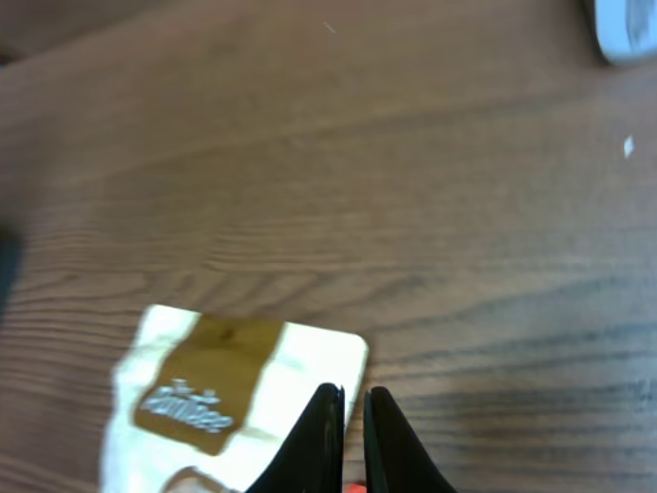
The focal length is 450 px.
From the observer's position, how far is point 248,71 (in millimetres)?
323

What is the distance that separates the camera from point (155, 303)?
0.934 ft

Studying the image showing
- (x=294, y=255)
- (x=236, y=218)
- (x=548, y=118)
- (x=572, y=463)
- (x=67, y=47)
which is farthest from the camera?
(x=67, y=47)

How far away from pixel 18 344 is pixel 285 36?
0.973 ft

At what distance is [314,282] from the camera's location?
9.18 inches

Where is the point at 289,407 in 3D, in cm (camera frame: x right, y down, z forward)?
(-1.6, 6.8, 18.9)

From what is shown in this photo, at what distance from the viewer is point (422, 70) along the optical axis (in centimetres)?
24.7

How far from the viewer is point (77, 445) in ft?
0.898

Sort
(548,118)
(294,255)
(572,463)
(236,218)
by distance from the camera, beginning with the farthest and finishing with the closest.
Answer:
(236,218) → (294,255) → (548,118) → (572,463)

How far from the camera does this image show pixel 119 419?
9.15 inches

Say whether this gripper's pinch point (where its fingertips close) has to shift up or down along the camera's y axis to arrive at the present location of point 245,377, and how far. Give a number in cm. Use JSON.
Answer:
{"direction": "down", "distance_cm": 2.6}

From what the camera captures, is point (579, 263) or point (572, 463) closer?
point (572, 463)

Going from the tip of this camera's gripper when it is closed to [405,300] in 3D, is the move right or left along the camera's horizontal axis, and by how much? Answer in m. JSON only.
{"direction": "right", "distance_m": 0.030}

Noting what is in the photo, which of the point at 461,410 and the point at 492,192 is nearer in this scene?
the point at 461,410

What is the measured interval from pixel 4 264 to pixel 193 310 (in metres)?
0.208

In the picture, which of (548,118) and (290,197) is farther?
(290,197)

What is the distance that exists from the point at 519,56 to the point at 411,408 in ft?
0.593

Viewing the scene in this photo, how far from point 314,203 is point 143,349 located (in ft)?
0.427

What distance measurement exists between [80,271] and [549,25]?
341 mm

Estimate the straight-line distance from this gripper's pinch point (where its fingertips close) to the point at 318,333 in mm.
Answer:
113

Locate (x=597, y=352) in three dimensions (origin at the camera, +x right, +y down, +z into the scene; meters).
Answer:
(0.102, 0.040, 0.160)

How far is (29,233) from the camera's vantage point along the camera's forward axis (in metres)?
0.387

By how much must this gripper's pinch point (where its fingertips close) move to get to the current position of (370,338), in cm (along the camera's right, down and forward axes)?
(1.4, 0.9, 11.2)

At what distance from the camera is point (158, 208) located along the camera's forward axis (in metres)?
0.316

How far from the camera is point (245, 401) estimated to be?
0.199m

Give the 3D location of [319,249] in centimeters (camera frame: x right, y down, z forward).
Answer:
(-0.4, 0.2, 23.8)

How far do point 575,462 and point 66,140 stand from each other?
1.484 feet
